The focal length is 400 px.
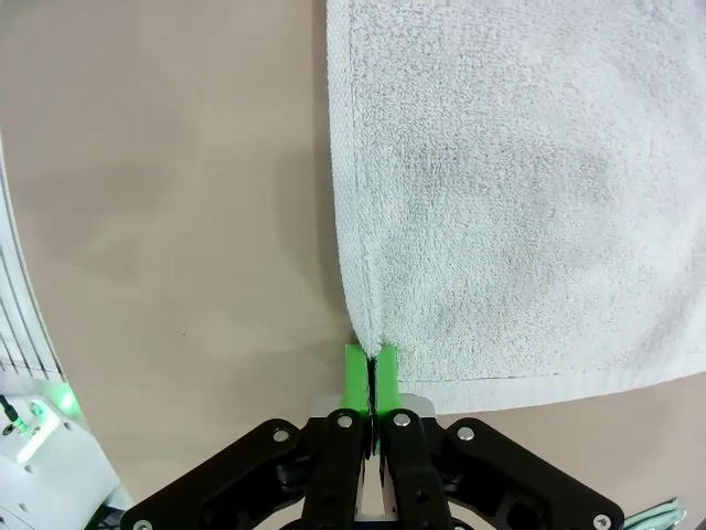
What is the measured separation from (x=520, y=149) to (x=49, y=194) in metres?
0.19

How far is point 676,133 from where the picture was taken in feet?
0.38

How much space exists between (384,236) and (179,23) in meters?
0.10

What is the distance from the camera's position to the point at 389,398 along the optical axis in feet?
0.39

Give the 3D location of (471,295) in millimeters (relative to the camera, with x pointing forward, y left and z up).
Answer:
(137, -41, -8)

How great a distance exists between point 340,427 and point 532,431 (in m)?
0.13

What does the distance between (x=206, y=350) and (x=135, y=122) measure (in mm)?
97

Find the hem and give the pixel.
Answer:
(344,199)

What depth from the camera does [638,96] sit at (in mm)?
113

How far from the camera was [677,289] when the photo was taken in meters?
0.14

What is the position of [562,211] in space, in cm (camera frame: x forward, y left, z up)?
(12.9, -7.4, 2.2)

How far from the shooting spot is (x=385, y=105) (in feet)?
0.39

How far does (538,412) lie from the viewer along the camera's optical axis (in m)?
0.18

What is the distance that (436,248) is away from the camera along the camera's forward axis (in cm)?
13.0

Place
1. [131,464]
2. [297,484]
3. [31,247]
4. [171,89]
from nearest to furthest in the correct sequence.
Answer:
[297,484] → [171,89] → [31,247] → [131,464]

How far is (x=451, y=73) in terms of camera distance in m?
0.11

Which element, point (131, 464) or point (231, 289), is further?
point (131, 464)

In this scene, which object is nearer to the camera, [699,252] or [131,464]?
[699,252]
